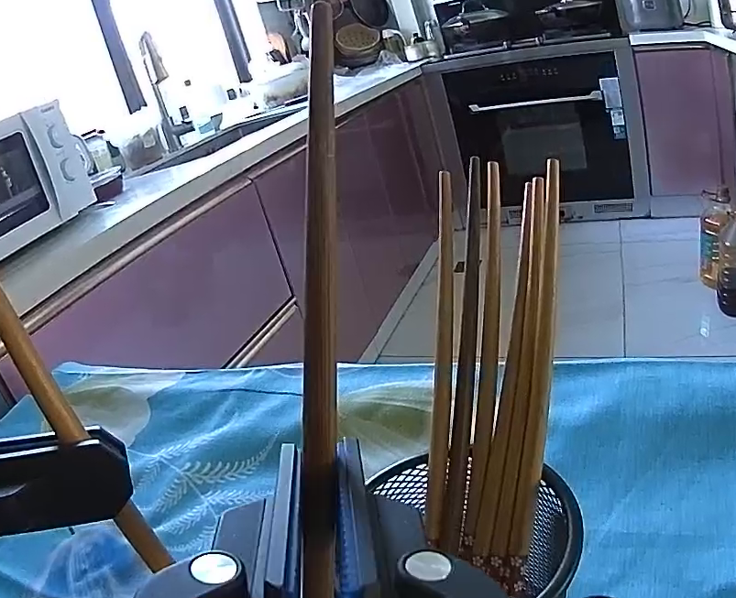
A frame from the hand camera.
What is the depth value of the spot at (199, 277)? A rough figure will do. Write numbers in words.
One hundred three centimetres
is the spot at (192, 47) nearer to camera compared to the holder at (562, 532)
Write 1 for yes and 0 for no.
0
From where this photo was taken, how far away is the spot at (167, 427)? A rough figure will do. Write numbers in words.
Forty-three centimetres
Which has the larger distance to the camera, the spot at (437, 163) or the spot at (414, 351)?
The spot at (437, 163)
Where along the depth axis is the spot at (262, 125), counting from the camera? A rough figure will do. Write numbers in words.
One hundred seventy-four centimetres
What is the depth value of the spot at (188, 293)? A rough figure will do. Write numbers in words.
One hundred centimetres
The spot at (437, 163) to the holder at (562, 532), how far? A rough figure will do. Write numbers in words.
Two hundred thirty-two centimetres
